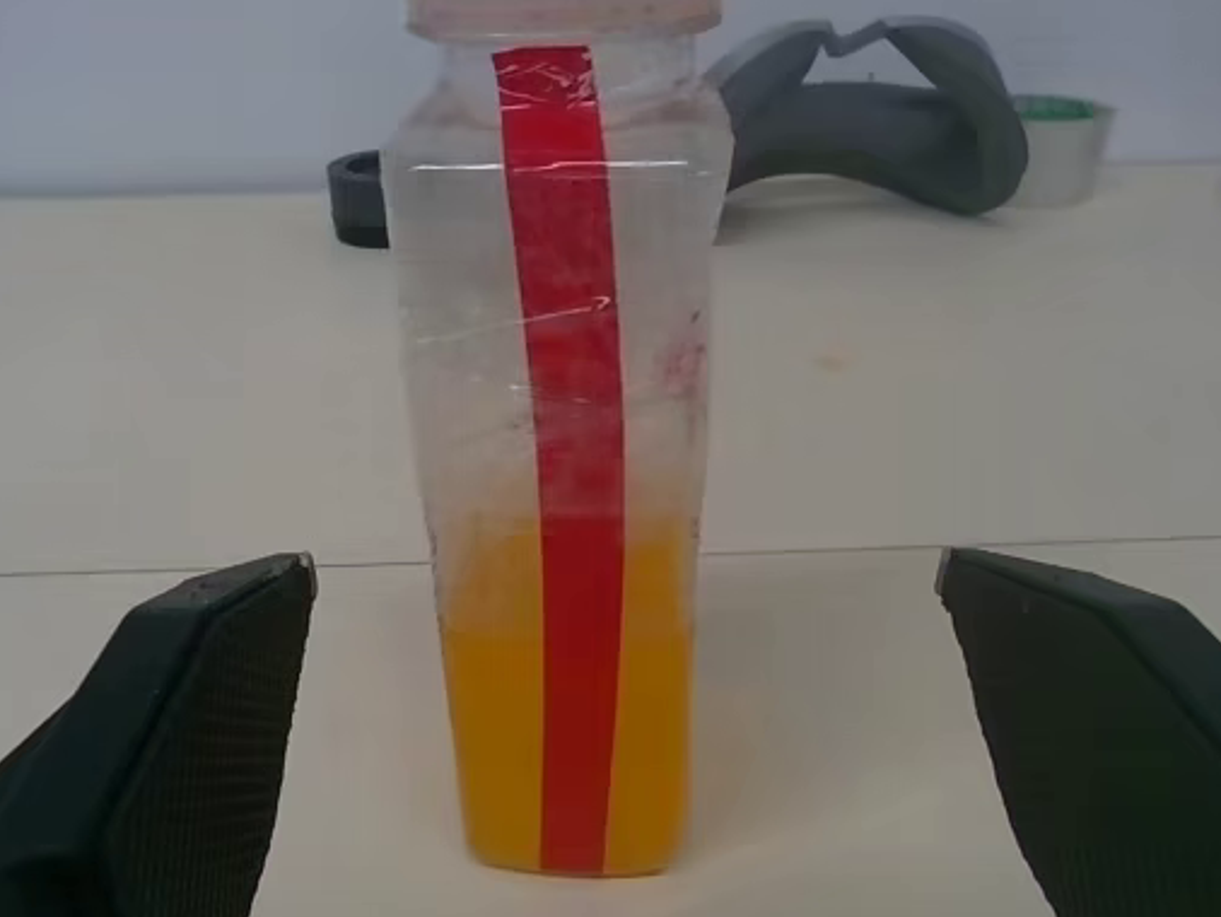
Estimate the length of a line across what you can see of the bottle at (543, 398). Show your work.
Actual size: about 4.1 cm
Opposite edges: (406, 398), (708, 398)
Apparent size = 708 - 406 = 302 px
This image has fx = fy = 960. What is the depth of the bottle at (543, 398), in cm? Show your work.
Depth = focal length * actual size / apparent size = 960 * 4.1 / 302 = 13.0 cm
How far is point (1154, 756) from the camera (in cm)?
6.9
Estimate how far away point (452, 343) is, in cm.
12.5
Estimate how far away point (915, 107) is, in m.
0.472
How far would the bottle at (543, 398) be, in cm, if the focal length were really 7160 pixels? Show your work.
Depth = focal length * actual size / apparent size = 7160 * 4.1 / 302 = 97.2 cm
